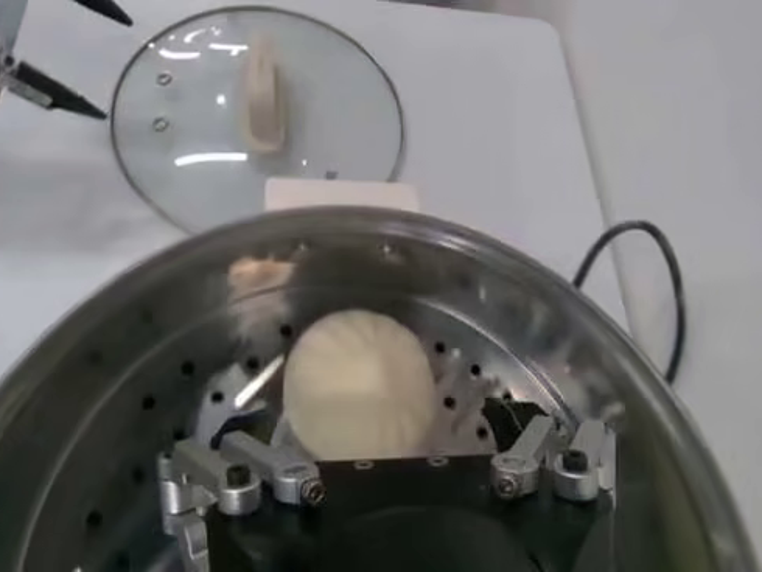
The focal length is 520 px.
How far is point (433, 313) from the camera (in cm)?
27.6
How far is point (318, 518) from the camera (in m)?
0.138
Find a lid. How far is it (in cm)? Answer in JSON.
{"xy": [255, 98], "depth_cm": 42.5}
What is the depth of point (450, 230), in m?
0.228
